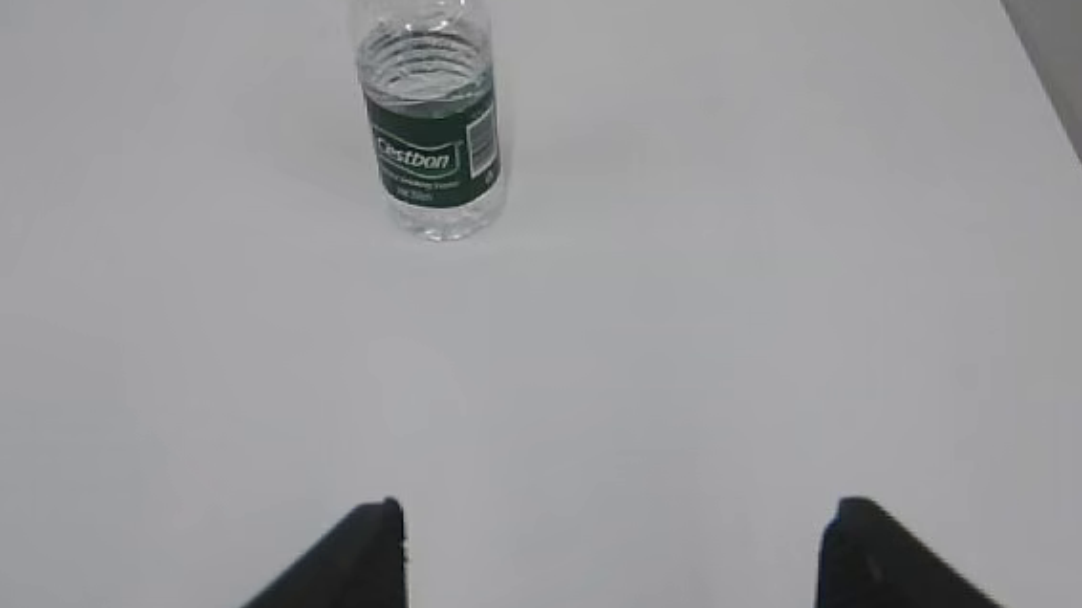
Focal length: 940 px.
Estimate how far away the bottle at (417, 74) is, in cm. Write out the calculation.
Physical span ≈ 5.5 cm
Edge pixels: (360, 80), (492, 67)
Apparent span = sqrt((492 - 360)^2 + (80 - 67)^2) = 133 px
Distance = focal length * physical span / apparent span = 940 * 5.5 / 133 = 38.9 cm
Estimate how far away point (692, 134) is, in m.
0.518
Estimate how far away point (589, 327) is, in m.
0.430
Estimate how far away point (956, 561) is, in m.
0.364
